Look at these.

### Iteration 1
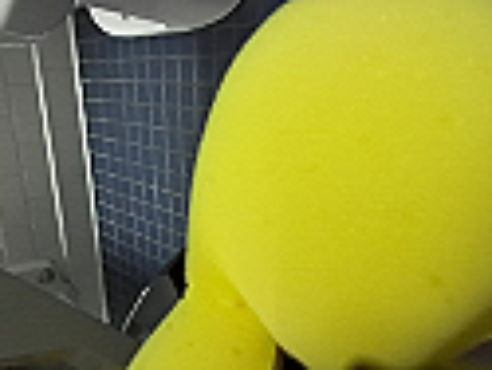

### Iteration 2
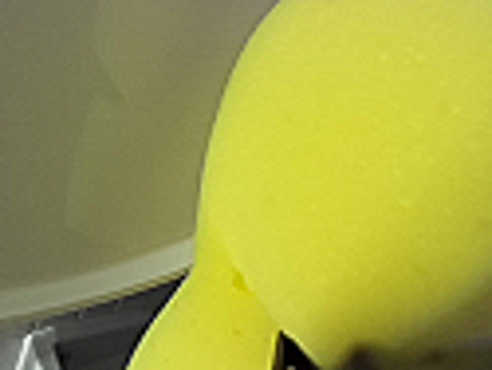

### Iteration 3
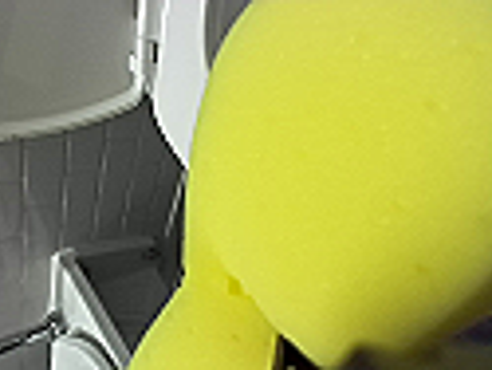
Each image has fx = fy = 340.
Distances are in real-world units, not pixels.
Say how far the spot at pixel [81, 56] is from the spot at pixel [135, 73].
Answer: roughly 5.7 cm
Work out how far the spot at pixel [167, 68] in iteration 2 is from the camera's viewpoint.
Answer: The depth is 17.2 cm.
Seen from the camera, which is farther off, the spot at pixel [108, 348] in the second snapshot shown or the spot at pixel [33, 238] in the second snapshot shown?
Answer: My answer is the spot at pixel [108, 348] in the second snapshot shown.
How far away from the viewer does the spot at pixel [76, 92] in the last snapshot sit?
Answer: Somewhere near 37.7 cm.
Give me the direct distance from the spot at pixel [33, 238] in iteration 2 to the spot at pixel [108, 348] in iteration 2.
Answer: Somewhere around 71.5 cm.
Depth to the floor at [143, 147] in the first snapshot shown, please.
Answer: It's about 88.9 cm away.
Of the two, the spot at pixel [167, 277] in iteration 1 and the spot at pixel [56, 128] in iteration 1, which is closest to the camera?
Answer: Should be the spot at pixel [167, 277] in iteration 1.
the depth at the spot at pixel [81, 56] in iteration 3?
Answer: 36.5 cm from the camera.
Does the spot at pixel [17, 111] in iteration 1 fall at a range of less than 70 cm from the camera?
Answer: no
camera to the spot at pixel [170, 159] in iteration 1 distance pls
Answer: The depth is 83.1 cm.
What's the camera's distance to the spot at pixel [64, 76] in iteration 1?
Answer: Estimated at 98.4 cm.
